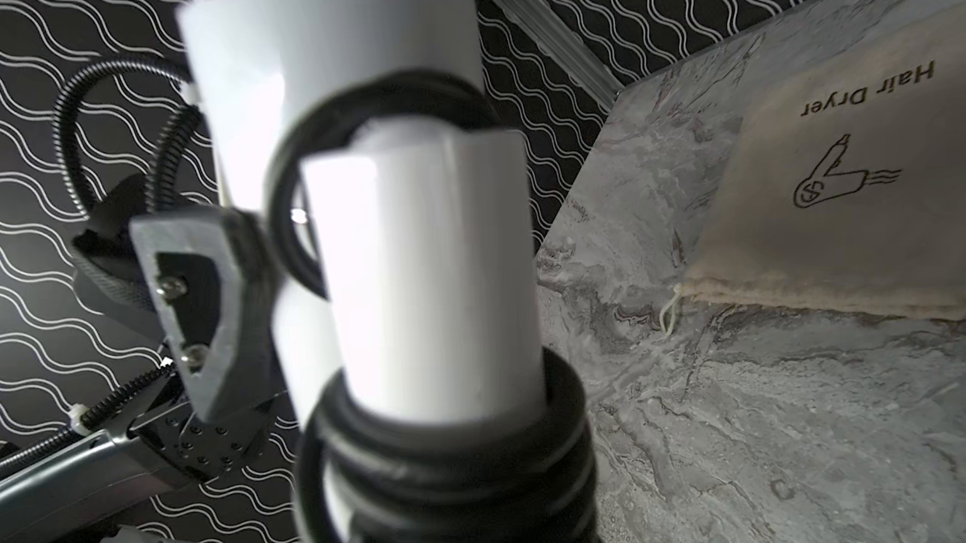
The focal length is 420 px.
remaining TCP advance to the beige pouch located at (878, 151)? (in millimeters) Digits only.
272
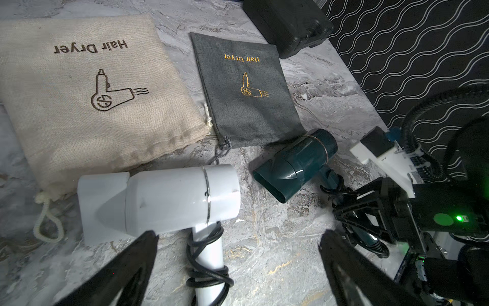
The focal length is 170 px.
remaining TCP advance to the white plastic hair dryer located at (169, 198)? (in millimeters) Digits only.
70
